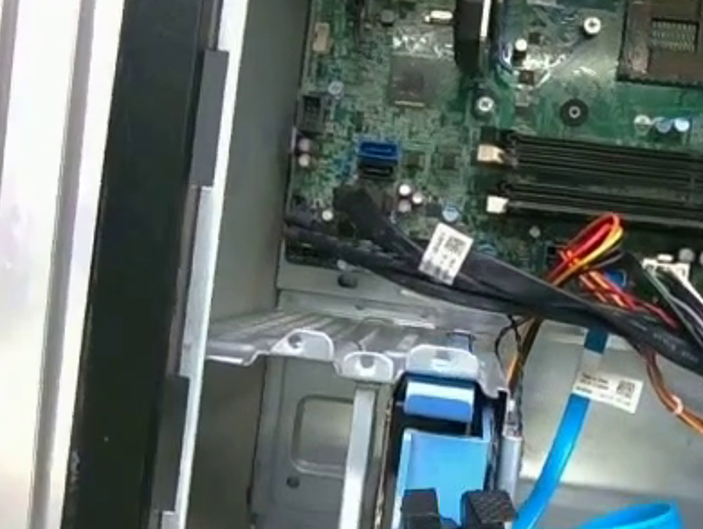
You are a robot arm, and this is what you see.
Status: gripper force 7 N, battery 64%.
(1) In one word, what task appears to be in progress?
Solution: Servicing
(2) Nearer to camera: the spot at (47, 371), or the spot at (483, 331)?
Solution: The spot at (483, 331)
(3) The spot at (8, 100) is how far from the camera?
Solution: Approx. 0.361 m
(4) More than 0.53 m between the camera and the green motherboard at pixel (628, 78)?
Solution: No
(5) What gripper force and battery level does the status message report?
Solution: 7 N and 64%
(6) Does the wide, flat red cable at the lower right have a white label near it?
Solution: The wide, flat cable at the lower right is blue rather than red, and there is a white label on it.
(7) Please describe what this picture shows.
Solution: The picture shows the inside of an open computer case, with a circuit board, memory slots, bundled cables and a metal bracket holding a blue part, while dark gripper tips appear at the bottom edge.
